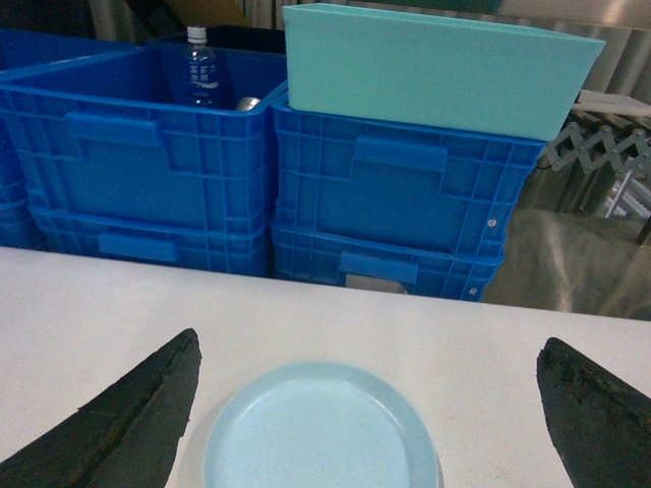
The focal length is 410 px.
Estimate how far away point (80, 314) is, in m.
0.453
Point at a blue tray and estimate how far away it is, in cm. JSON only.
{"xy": [320, 432], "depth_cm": 35.6}
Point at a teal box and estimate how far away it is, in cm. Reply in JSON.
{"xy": [427, 66], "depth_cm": 41.4}
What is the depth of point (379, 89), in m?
0.433
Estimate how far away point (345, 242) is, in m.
0.538
